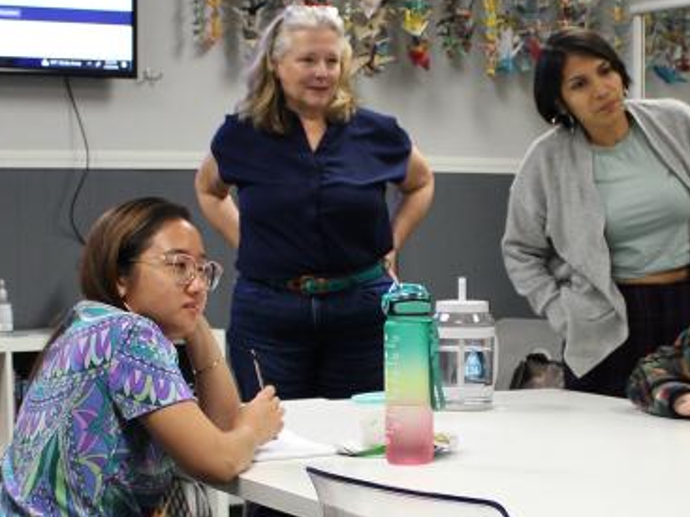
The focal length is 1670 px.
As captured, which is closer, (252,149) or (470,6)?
(252,149)

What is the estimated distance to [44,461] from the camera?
2.28 metres

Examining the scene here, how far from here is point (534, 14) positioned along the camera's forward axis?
231 inches

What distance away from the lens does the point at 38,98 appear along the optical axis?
17.1ft

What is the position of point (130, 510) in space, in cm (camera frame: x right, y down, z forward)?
(-29, 34, 233)

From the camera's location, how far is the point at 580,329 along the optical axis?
11.1ft

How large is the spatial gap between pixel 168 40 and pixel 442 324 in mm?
2531

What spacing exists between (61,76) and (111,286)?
113 inches

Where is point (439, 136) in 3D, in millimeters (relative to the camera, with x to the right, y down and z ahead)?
(327, -426, 5831)

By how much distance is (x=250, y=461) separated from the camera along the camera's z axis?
8.02 ft

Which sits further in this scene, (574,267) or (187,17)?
(187,17)

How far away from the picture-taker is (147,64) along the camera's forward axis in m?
5.38

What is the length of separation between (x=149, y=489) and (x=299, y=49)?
130cm

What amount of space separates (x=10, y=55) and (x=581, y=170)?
225 cm

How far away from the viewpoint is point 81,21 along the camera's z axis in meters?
5.17

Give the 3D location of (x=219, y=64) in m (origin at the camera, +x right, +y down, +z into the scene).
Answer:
(-0.40, -0.62, 5.49)

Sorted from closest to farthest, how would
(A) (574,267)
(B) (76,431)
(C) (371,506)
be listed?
1. (C) (371,506)
2. (B) (76,431)
3. (A) (574,267)

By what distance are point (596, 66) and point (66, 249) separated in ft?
7.84

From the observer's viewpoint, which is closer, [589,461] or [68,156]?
[589,461]

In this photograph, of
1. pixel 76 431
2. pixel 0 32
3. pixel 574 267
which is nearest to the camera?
pixel 76 431

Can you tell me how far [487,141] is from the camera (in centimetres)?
592

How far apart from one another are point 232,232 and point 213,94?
150 centimetres

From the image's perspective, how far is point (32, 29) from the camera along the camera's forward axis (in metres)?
5.10
